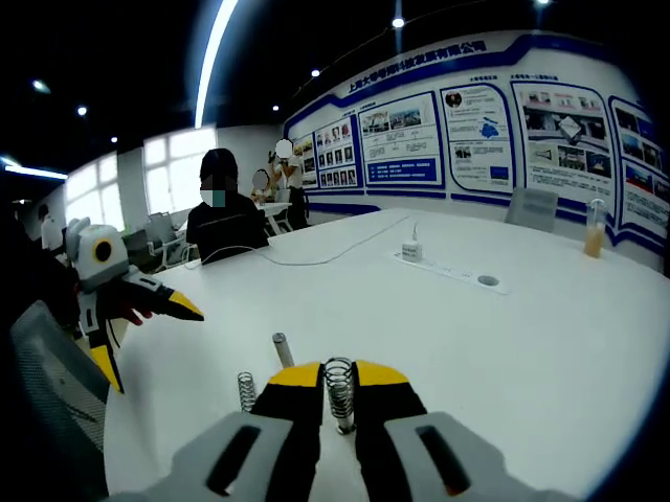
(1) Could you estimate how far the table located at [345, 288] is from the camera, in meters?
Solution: 0.367 meters
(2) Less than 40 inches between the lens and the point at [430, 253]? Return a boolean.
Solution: true
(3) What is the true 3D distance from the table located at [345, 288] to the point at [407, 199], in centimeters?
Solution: 236.7 centimeters
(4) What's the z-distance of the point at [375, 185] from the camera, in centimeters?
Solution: 280.7 centimeters
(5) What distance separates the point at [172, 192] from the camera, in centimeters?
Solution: 327.3 centimeters
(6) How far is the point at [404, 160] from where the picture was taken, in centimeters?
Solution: 227.9 centimeters
